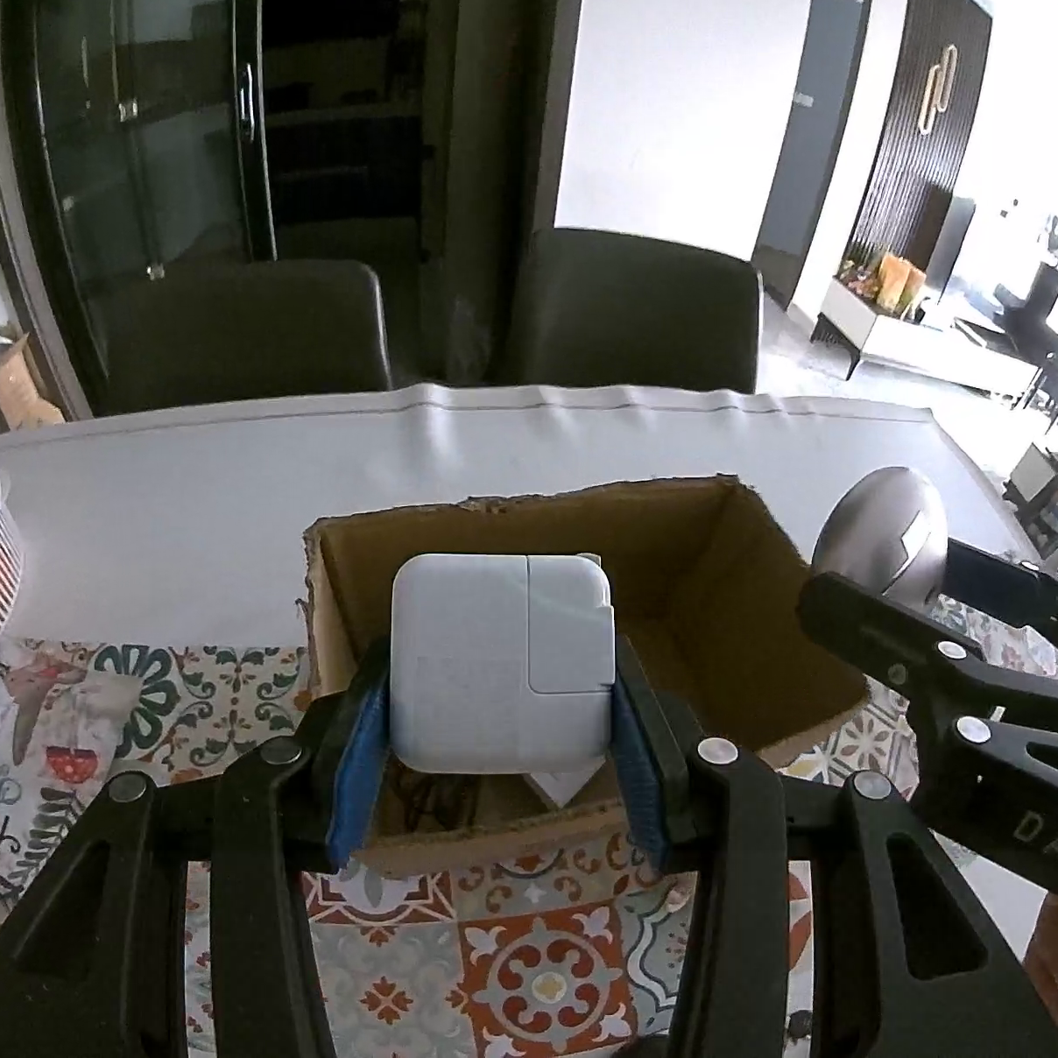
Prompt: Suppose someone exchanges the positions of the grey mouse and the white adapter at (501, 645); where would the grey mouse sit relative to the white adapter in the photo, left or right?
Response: Left.

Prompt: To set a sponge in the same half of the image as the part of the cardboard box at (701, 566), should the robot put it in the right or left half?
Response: Right.

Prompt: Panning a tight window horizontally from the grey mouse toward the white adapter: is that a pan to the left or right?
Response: Left.

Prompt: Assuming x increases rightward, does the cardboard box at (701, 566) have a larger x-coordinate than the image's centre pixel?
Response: Yes.

